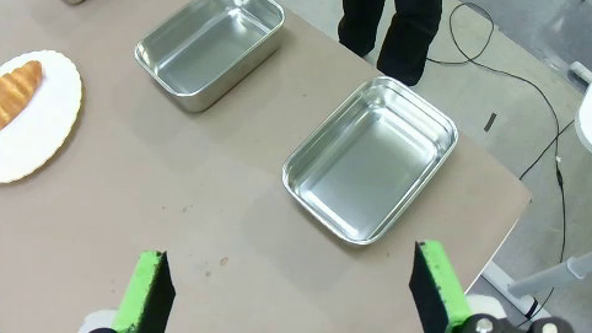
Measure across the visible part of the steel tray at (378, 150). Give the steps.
Real size ≈ 18.3 cm
Edge pixels: (318, 220), (417, 96)
Size in the image = sqrt((417 - 318)^2 + (220 - 96)^2) = 159 px
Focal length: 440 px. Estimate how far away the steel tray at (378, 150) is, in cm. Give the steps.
Depth = focal length * real size / size in the image = 440 * 18.3 / 159 = 50.6 cm
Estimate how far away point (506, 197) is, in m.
0.490
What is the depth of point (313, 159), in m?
0.514
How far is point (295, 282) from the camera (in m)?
0.466
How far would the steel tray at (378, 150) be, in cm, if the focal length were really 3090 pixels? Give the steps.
Depth = focal length * real size / size in the image = 3090 * 18.3 / 159 = 355.6 cm
